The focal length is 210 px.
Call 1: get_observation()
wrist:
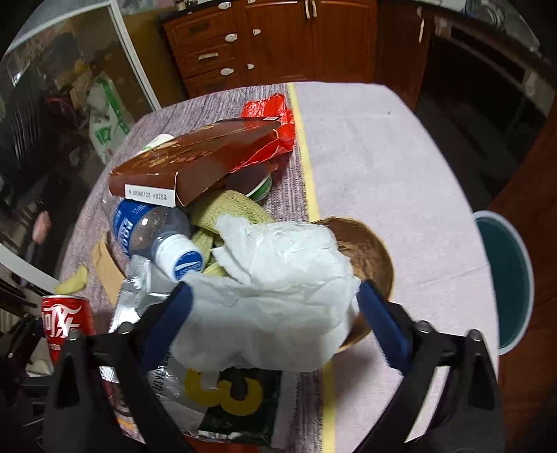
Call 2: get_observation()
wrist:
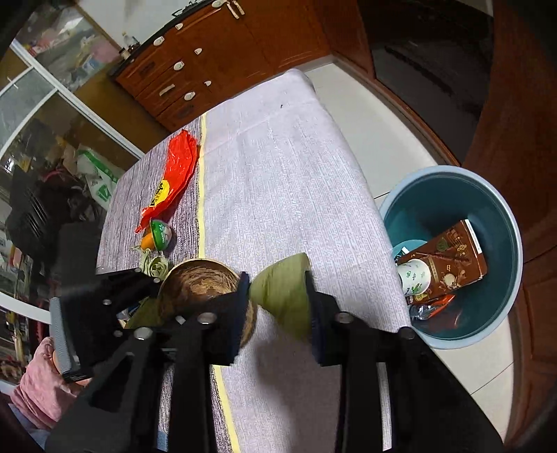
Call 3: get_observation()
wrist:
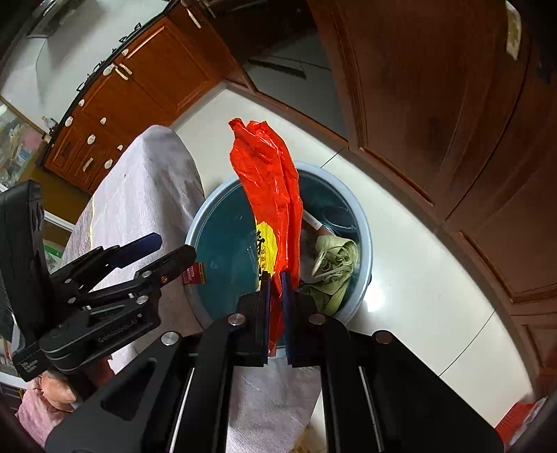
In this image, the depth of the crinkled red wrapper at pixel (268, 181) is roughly 15.6 centimeters.
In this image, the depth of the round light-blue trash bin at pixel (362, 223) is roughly 19.5 centimeters.
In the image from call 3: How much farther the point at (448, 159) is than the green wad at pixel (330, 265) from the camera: 4.0 centimeters.
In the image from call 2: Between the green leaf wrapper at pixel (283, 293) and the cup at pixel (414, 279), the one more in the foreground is the green leaf wrapper.
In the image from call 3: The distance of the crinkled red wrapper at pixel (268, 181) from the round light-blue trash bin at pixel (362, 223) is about 10.1 centimeters.
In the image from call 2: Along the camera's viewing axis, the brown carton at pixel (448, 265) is 26.5 centimeters out.
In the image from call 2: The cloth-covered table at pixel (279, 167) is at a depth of 25.4 centimeters.
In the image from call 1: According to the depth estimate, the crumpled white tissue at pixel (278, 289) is 10.5 centimeters from the camera.
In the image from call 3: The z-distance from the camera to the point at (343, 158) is 71.2 centimeters.
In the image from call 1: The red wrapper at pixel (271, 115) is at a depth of 26.9 centimeters.
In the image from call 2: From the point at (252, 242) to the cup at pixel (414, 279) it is 27.0 centimeters.
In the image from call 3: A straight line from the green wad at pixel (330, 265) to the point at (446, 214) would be 38.1 centimeters long.
